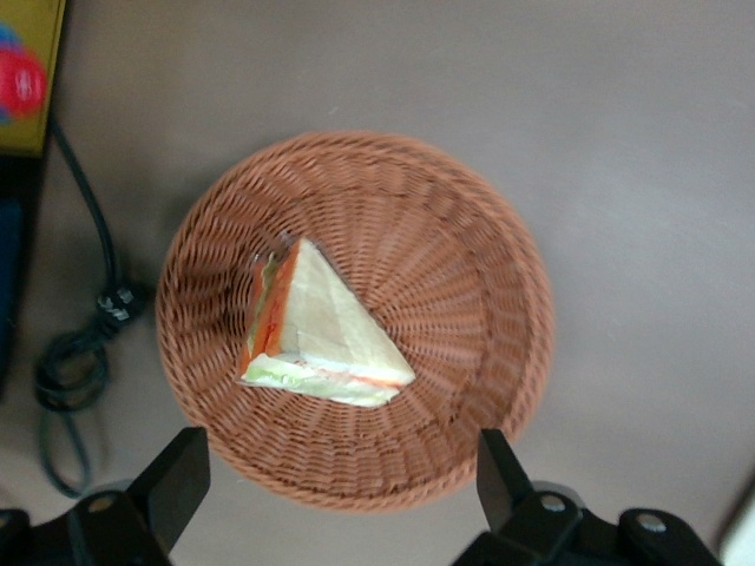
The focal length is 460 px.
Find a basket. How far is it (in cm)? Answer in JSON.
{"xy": [460, 236], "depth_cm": 35.5}
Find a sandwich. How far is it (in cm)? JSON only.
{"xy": [320, 334], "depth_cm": 29.2}
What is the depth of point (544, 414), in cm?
39.7
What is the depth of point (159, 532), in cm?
11.6
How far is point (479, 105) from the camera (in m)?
0.347
